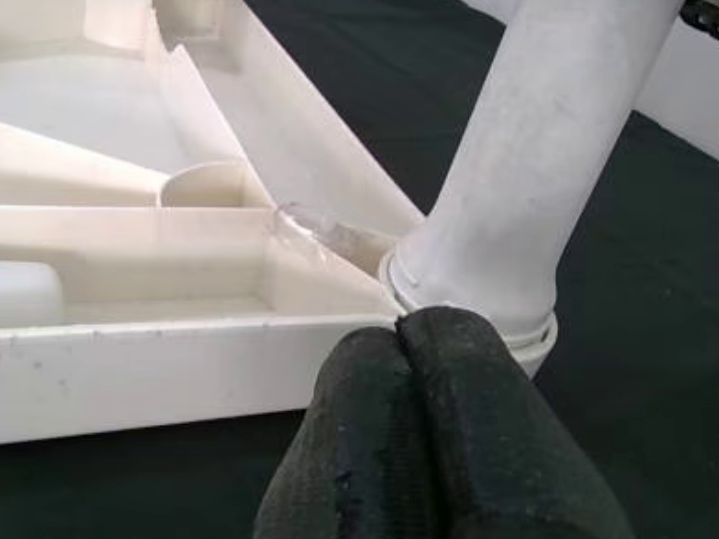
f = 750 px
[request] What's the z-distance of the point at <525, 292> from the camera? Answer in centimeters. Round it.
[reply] It's about 22 centimeters away.
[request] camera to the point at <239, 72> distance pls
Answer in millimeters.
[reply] Approximately 403 millimeters.
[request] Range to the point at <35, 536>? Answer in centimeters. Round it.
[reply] The point at <35, 536> sits about 17 centimeters away.
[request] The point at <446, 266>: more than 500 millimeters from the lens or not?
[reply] No.
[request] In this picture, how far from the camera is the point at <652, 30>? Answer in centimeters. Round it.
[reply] 17 centimeters or so.
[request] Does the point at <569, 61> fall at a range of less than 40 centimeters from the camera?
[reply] Yes.
